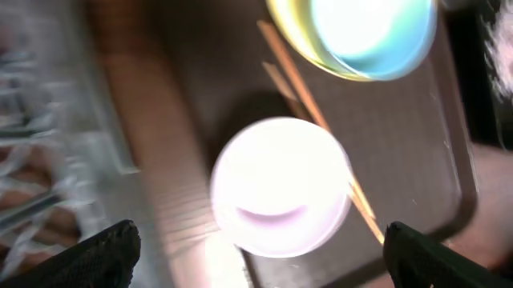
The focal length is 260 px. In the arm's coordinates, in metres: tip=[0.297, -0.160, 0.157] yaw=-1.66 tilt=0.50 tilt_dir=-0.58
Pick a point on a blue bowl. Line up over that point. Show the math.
Blue bowl: at (377, 35)
Going straight down, the gripper lands at: (221, 183)
Error right in the image ≈ 0.171 m
Error up in the image ≈ 0.150 m
Image right, in the arm's axes = (cos(yaw), sin(yaw)) = (cos(-1.66), sin(-1.66)) = (-0.089, -0.996)
Image up, in the arm's axes = (-sin(yaw), cos(yaw)) = (0.996, -0.089)
Move = error right × image right + error up × image up = 0.171 × (-0.089, -0.996) + 0.150 × (0.996, -0.089) = (0.134, -0.184) m
New position = tip + move = (0.297, -0.160) + (0.134, -0.184) = (0.431, -0.344) m
Distance to move = √(0.134² + (-0.184)²) = 0.228 m
Lined up before moving (within 0.02 m)? 0.228 ≥ 0.02, so no
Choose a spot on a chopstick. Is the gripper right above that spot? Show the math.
Chopstick: at (268, 29)
Going straight down, the gripper lands at: (221, 183)
Error right in the image ≈ 0.050 m
Error up in the image ≈ 0.144 m
Image right, in the arm's axes = (cos(yaw), sin(yaw)) = (cos(-1.66), sin(-1.66)) = (-0.089, -0.996)
Image up, in the arm's axes = (-sin(yaw), cos(yaw)) = (0.996, -0.089)
Move = error right × image right + error up × image up = 0.050 × (-0.089, -0.996) + 0.144 × (0.996, -0.089) = (0.139, -0.063) m
New position = tip + move = (0.297, -0.160) + (0.139, -0.063) = (0.436, -0.223) m
Distance to move = √(0.139² + (-0.063)²) = 0.153 m
Lined up (within 0.02 m)? 0.153 ≥ 0.02, so no
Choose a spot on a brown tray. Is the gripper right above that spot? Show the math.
Brown tray: at (396, 119)
Going straight down, the gripper lands at: (221, 183)
Error right in the image ≈ 0.205 m
Error up in the image ≈ 0.059 m
Image right, in the arm's axes = (cos(yaw), sin(yaw)) = (cos(-1.66), sin(-1.66)) = (-0.089, -0.996)
Image up, in the arm's axes = (-sin(yaw), cos(yaw)) = (0.996, -0.089)
Move = error right × image right + error up × image up = 0.205 × (-0.089, -0.996) + 0.059 × (0.996, -0.089) = (0.041, -0.209) m
New position = tip + move = (0.297, -0.160) + (0.041, -0.209) = (0.338, -0.369) m
Distance to move = √(0.041² + (-0.209)²) = 0.213 m
Lined up (within 0.02 m)? 0.213 ≥ 0.02, so no
